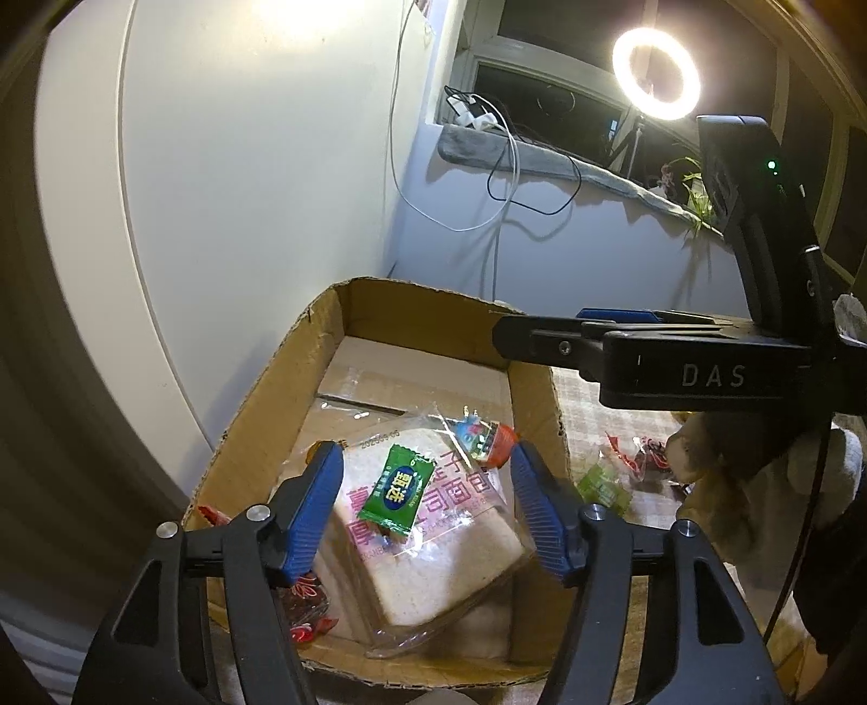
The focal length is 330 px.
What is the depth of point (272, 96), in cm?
13.6
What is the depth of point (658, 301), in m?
0.681
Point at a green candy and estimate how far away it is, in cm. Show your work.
Location: (393, 505)
Opposite edges: (377, 481), (421, 497)
Span in pixels = sqrt((421 - 377)**2 + (497 - 481)**2) = 47 px
Physical span ~ 2.2 cm
Depth = focal length * physical span / span in pixels = 330 * 2.2 / 47 = 15.4 cm
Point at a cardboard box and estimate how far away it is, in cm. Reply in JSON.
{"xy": [401, 314], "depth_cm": 28.7}
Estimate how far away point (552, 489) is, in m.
0.085
